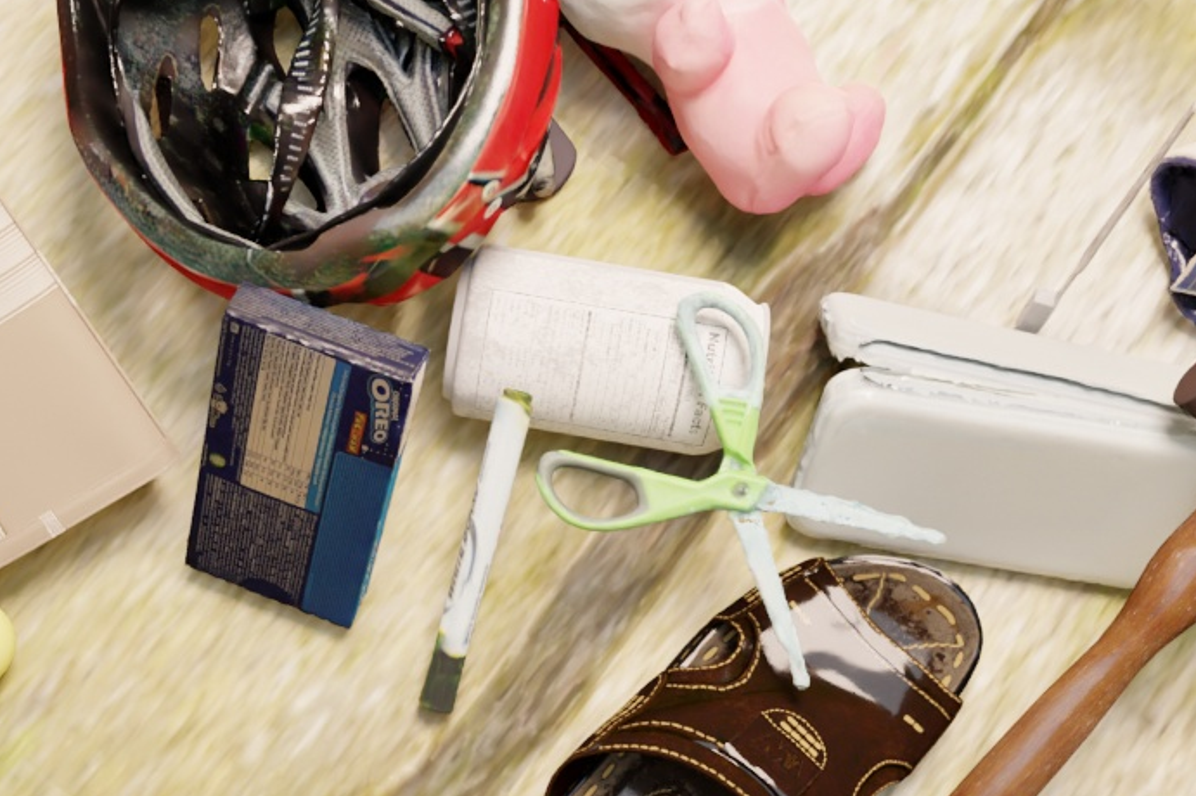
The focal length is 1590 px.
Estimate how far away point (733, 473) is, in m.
0.649
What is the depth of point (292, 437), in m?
0.653
